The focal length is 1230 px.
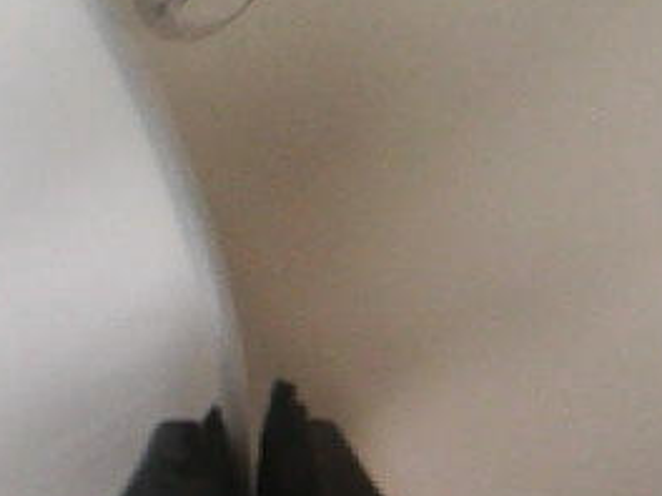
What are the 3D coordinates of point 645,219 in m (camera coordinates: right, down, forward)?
(0.057, -0.005, 0.230)

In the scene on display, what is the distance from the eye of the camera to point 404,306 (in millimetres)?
236

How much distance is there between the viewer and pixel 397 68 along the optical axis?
0.239 m

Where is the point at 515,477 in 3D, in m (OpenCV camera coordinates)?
(0.034, 0.042, 0.229)

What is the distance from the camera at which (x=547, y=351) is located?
0.754ft

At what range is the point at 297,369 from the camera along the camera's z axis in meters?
0.237

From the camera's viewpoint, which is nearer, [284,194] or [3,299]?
[3,299]

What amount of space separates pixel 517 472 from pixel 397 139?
66mm

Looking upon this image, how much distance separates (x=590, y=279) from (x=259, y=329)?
0.206ft

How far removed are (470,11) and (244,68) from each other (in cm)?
4.5

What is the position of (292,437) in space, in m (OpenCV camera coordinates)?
(-0.004, 0.018, 0.117)

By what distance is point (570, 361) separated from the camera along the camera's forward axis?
22.9 centimetres

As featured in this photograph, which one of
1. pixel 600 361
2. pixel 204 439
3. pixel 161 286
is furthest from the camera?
pixel 600 361

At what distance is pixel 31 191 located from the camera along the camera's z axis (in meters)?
0.159

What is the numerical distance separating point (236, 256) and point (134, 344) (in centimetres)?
8.2

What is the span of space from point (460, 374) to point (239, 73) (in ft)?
0.239

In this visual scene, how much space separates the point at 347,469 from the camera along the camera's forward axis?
0.366 ft

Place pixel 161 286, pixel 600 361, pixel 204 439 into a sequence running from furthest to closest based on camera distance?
1. pixel 600 361
2. pixel 161 286
3. pixel 204 439

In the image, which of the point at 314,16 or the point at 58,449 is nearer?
the point at 58,449

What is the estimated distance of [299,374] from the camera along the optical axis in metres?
0.237

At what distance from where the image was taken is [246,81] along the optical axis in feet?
0.798

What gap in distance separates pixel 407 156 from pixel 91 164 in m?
0.092

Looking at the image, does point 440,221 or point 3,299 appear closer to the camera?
point 3,299
